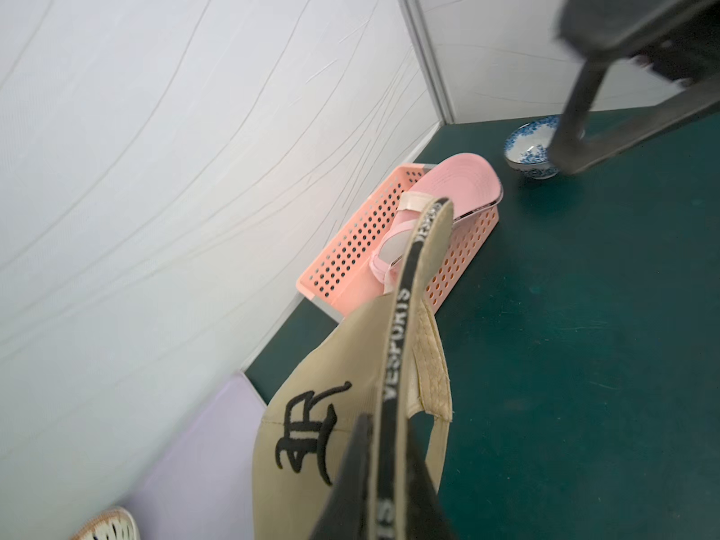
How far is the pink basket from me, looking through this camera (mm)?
548 mm
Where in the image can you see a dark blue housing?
I'd need a view that shows the dark blue housing, and this one doesn't.
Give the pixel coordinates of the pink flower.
This photo doesn't show any pink flower.
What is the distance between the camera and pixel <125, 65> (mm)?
394 mm
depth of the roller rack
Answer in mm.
I can't tell, because I don't see any roller rack.
